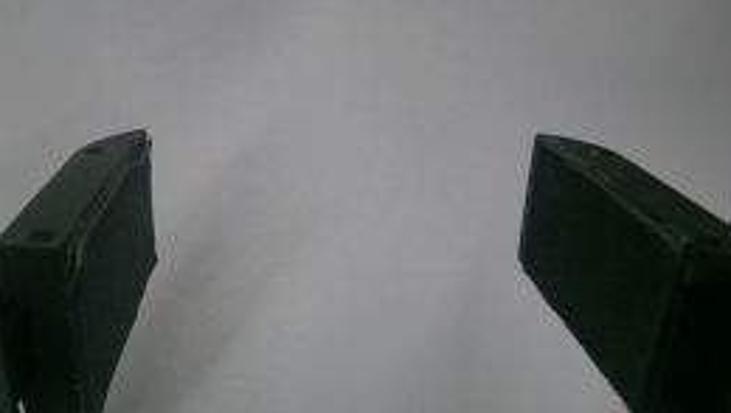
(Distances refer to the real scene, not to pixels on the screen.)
Operator: Give an estimate of the distance between point (161, 299) and point (451, 102). A rough figure will do. Don't use digits.
Robot: One hundred twelve millimetres.
Operator: Point (451, 102) or point (406, 358), farther from camera?
Robot: Point (451, 102).
Operator: Range to point (406, 169)? A rough figure will do. Don't use digits.
Robot: One hundred eighty-two millimetres.
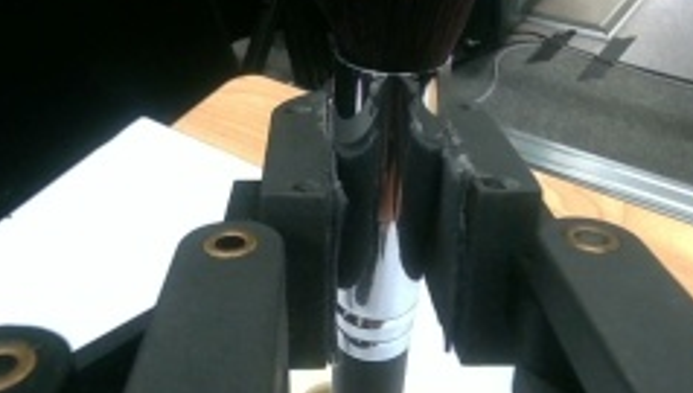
Operator: Give an estimate of the distance between point (662, 138) and point (636, 141). A rough figure will do. Don't use digits.
Robot: Fifty-four millimetres.
Operator: Point (685, 149) or point (347, 269), farther from camera?
Robot: Point (685, 149).
Operator: Range to point (385, 138)? A rough figure will do. Don't use digits.
Robot: Eighty-seven millimetres.
